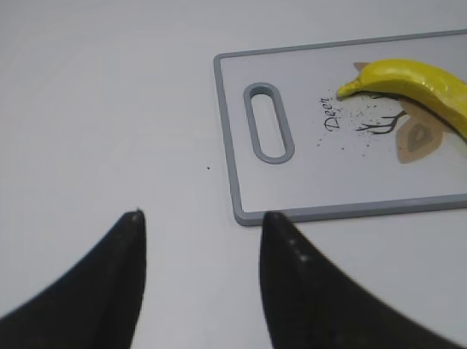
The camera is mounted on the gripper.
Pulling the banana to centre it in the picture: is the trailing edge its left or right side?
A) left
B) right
B)
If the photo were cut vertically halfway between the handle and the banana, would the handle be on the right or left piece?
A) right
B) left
B)
